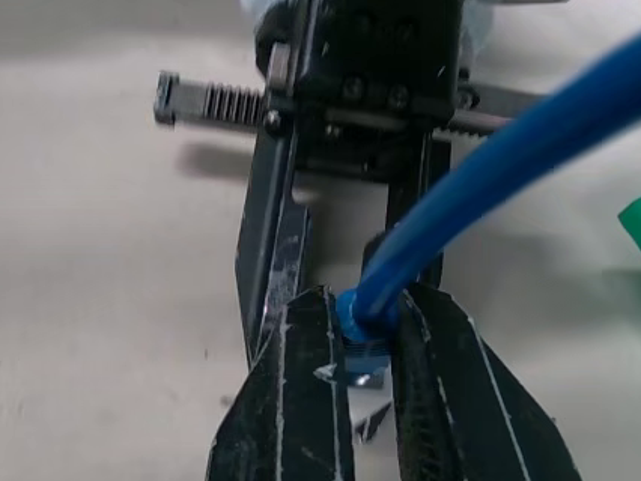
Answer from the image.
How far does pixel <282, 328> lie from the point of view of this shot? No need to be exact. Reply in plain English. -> In this image, the depth of pixel <282, 328> is roughly 3 inches.
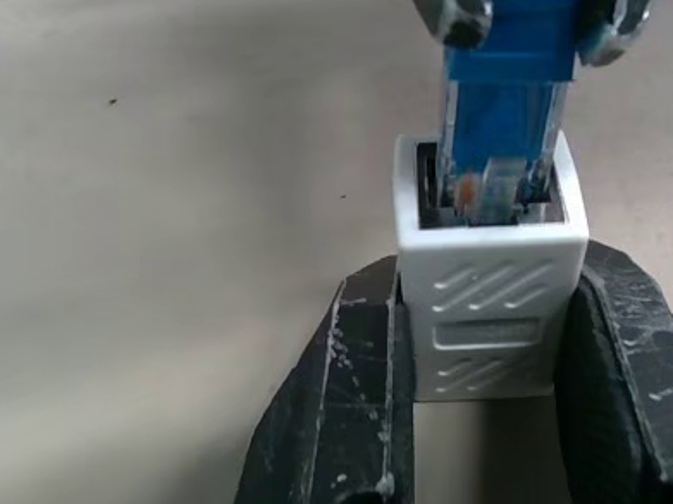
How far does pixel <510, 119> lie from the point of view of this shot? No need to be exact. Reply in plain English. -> In this image, the depth of pixel <510, 119> is roughly 3 inches.
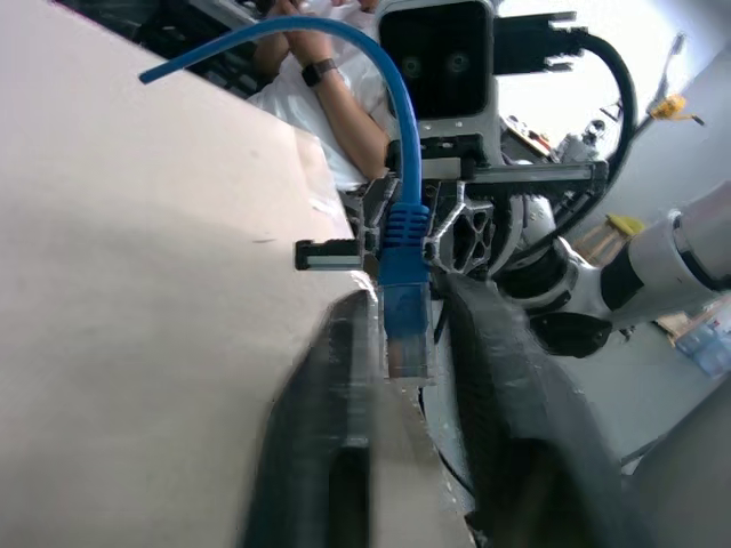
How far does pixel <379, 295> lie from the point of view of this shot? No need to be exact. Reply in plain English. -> In this image, the depth of pixel <379, 295> is roughly 4 inches.
